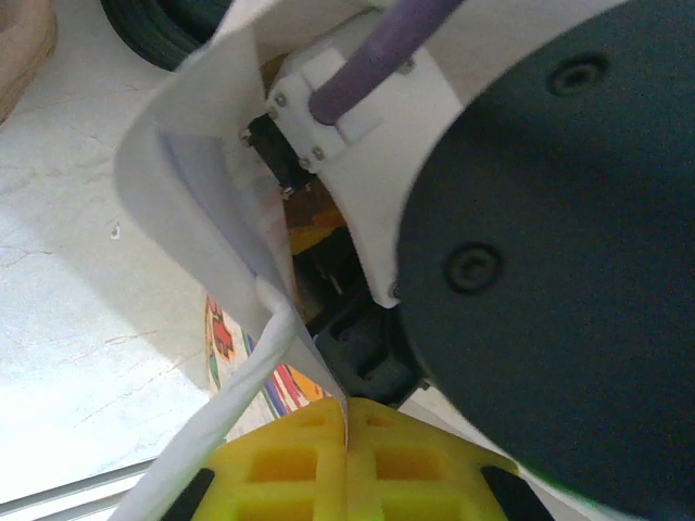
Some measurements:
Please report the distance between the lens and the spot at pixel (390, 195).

Roughly 0.119 m

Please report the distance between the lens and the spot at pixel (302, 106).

Roughly 0.101 m

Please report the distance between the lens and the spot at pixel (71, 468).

Roughly 0.278 m

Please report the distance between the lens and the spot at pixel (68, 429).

Roughly 0.275 m

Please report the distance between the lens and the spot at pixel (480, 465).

Roughly 0.063 m

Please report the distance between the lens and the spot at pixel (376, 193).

Roughly 0.117 m

